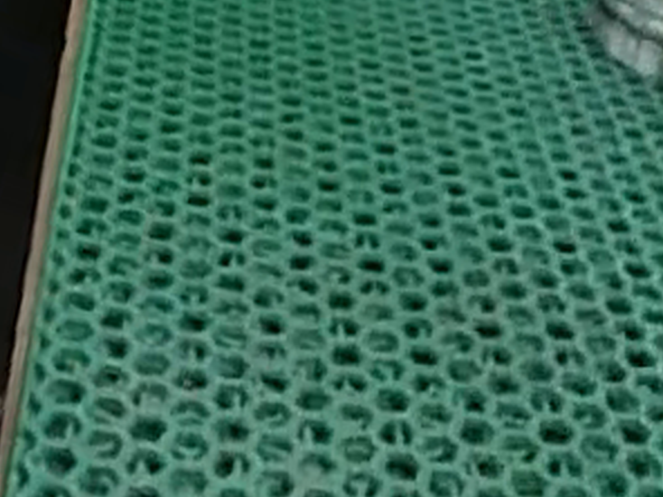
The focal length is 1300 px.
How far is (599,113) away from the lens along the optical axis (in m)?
0.484

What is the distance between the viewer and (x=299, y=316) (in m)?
0.373

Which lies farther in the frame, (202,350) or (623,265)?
(623,265)

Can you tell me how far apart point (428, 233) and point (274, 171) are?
58 millimetres

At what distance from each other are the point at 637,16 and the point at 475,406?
232 millimetres

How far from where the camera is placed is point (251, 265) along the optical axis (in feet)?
1.285

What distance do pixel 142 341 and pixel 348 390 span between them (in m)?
0.058

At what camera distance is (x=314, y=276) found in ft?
1.277

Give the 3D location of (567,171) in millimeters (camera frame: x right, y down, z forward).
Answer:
(83, -27, 450)

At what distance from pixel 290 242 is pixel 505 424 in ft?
0.316

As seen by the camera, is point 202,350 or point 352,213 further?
point 352,213

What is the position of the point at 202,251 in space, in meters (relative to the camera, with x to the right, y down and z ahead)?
(-0.039, 0.001, 0.393)

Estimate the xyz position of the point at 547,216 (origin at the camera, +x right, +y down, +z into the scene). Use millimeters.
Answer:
(71, -11, 424)

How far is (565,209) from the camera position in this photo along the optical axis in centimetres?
42.9

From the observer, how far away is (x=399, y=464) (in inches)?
13.00

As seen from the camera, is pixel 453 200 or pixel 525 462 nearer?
pixel 525 462

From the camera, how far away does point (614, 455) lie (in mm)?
336

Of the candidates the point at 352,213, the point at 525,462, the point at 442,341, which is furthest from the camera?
the point at 352,213

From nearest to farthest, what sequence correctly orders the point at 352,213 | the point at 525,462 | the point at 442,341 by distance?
the point at 525,462
the point at 442,341
the point at 352,213

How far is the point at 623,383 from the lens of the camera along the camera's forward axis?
358 millimetres

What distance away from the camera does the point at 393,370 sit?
0.359m

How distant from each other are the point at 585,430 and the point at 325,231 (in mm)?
110

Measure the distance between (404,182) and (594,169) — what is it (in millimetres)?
69
